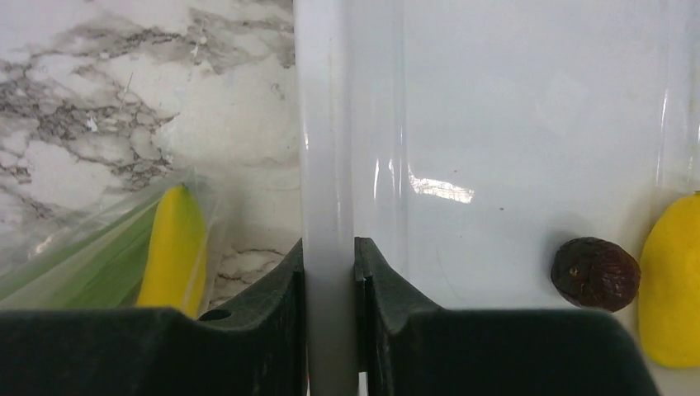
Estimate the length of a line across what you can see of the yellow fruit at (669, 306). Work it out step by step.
Real size ≈ 10.1 cm
Edge pixels: (669, 207), (669, 366)
Apparent size = 366 − 207 = 159 px
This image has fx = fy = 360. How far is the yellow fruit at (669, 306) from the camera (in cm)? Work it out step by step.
Depth = focal length × real size ÷ apparent size = 360 × 10.1 ÷ 159 = 22.9 cm
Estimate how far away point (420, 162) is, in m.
0.258
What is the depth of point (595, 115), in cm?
25.9
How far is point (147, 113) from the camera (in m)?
0.242
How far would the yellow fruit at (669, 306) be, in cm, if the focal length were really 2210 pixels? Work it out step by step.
Depth = focal length × real size ÷ apparent size = 2210 × 10.1 ÷ 159 = 140.4 cm
